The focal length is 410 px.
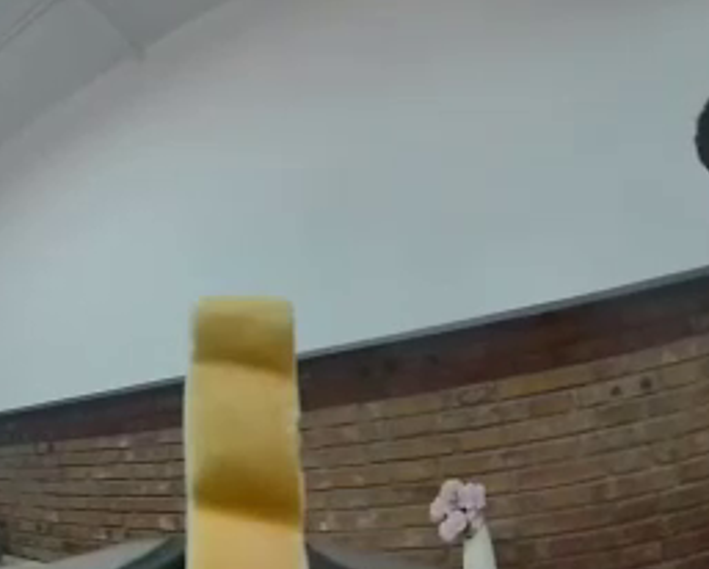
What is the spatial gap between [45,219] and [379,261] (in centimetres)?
150.0

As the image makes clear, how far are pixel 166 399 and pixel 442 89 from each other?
133.0 cm

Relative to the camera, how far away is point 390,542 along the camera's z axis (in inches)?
38.77

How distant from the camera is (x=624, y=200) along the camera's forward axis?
1.030 m

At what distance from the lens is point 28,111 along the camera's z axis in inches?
71.34

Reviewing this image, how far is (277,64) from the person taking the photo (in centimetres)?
146.6

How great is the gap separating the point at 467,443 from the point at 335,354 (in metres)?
0.436

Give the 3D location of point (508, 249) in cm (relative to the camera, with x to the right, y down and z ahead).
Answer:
(38.3, -8.9, 105.4)

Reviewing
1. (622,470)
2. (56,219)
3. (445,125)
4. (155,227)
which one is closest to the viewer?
(622,470)

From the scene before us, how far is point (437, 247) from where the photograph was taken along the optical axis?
1.096m

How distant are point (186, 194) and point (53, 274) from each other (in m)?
0.683

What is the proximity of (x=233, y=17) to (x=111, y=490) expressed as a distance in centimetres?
199.3

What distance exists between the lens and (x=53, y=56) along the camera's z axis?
1.620m

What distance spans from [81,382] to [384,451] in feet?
3.426

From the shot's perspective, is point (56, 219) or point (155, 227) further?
point (56, 219)

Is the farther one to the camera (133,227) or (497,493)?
(133,227)

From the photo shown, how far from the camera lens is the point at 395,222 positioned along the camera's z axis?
1146 millimetres

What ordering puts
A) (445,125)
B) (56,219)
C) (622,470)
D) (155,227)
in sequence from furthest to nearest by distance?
(56,219), (155,227), (445,125), (622,470)

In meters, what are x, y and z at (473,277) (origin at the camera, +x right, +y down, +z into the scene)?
(0.292, -0.019, 1.049)

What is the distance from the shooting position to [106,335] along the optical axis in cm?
124.5

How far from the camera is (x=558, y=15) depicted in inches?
50.33

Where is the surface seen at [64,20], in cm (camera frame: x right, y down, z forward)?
(-123.8, -128.0, 149.3)
